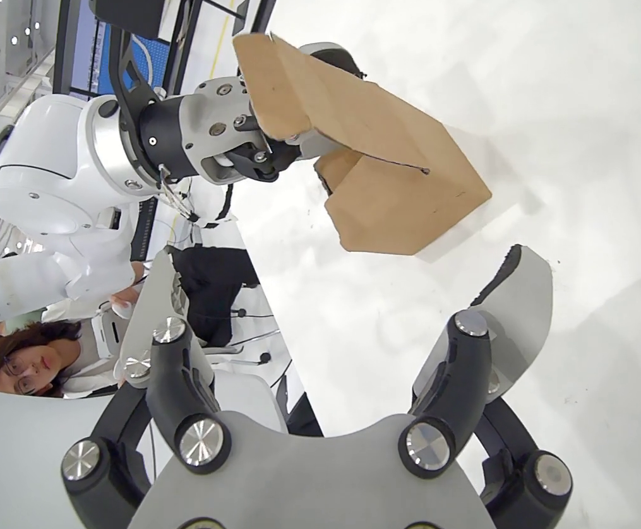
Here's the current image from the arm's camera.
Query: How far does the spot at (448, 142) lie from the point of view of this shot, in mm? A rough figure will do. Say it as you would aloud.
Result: two hundred fifteen millimetres
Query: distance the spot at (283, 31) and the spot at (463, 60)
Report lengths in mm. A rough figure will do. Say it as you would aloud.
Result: three hundred seventy-nine millimetres
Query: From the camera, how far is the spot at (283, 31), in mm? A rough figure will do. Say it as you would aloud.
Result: four hundred sixty-eight millimetres
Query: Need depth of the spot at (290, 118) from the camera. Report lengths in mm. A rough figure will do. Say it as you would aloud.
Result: one hundred eighteen millimetres
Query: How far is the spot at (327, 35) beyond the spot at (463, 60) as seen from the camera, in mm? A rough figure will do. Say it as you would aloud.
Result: one hundred forty-seven millimetres
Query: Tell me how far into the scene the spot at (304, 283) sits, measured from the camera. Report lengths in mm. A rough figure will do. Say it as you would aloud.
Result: three hundred ninety-seven millimetres
